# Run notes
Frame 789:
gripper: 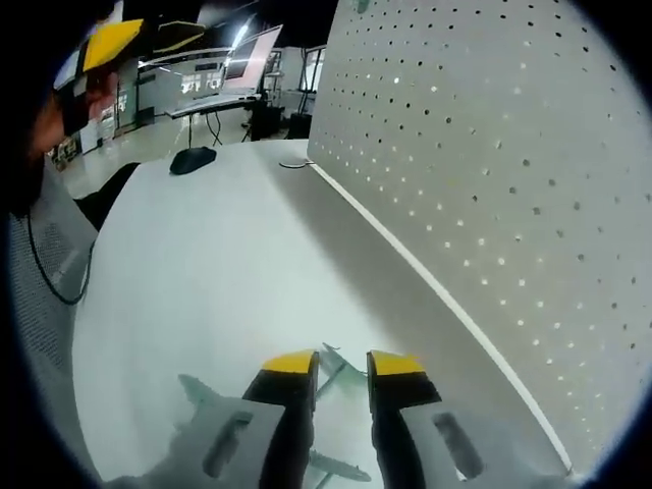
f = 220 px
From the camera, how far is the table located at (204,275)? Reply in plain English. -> It's roughly 16.5 cm from the lens.
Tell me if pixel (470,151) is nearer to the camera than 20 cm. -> Yes
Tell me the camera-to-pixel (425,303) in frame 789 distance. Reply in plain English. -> 19.0 cm.
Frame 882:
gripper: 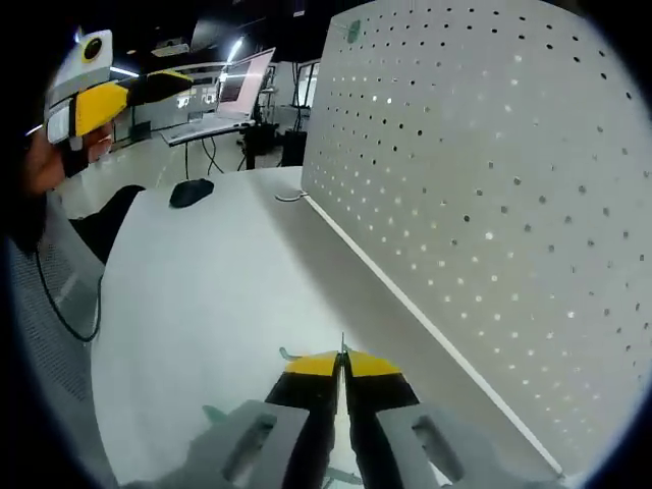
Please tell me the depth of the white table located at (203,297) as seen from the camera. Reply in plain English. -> Approximately 19.6 cm.
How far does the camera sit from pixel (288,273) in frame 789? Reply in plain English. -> Roughly 18.9 cm from the viewpoint.
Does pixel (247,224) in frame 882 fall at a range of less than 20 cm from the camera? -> No
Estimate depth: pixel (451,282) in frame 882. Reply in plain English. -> About 18.5 cm.
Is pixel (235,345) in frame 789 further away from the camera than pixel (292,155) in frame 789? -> No
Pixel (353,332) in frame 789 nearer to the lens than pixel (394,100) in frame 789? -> Yes
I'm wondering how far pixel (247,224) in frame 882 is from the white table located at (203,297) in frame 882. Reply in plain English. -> They're about 14.8 cm apart.
